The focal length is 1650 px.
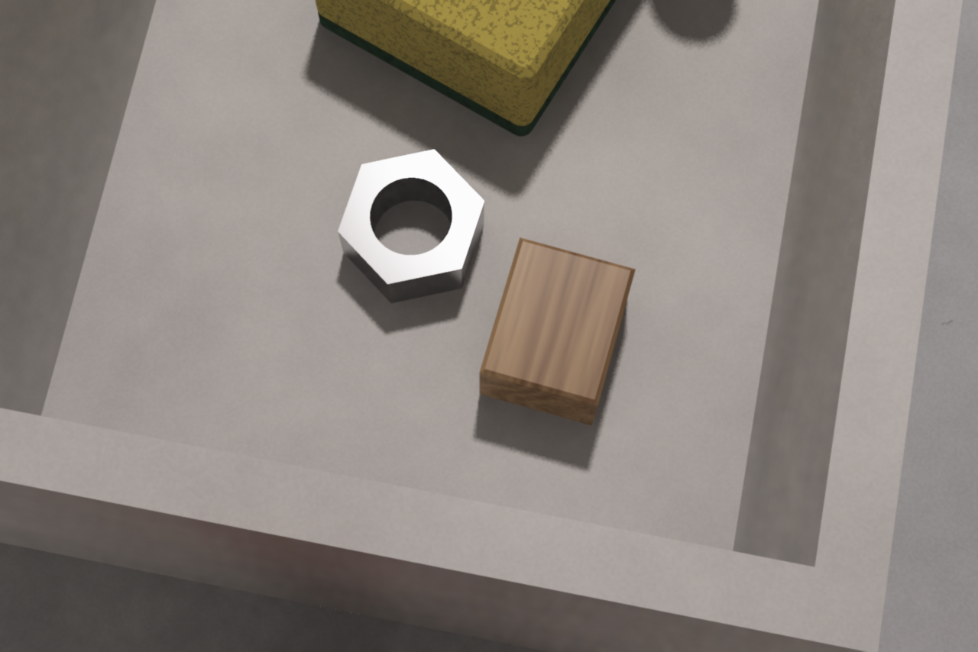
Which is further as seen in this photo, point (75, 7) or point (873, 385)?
point (75, 7)

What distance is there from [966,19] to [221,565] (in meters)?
0.248

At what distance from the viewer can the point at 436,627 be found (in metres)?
0.398

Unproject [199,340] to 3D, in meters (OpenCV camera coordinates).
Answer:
(-0.073, 0.004, 0.419)

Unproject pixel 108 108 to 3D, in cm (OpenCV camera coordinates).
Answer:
(-9.7, -5.5, 42.1)

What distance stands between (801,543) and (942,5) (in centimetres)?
10.6

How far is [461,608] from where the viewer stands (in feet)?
1.133

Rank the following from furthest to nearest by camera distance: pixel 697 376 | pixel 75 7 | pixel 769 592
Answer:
pixel 697 376, pixel 75 7, pixel 769 592

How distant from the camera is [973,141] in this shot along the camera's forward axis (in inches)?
17.24

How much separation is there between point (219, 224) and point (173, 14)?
0.201 ft

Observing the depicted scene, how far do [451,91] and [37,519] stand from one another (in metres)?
0.160

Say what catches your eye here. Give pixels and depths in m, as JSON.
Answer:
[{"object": "nut", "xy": [395, 189], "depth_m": 0.419}]

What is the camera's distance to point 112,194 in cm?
42.9

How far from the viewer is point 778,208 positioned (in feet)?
1.408

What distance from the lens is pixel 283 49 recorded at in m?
0.441

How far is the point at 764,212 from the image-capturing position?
16.89 inches

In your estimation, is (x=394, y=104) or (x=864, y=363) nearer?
(x=864, y=363)

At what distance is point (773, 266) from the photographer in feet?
1.394
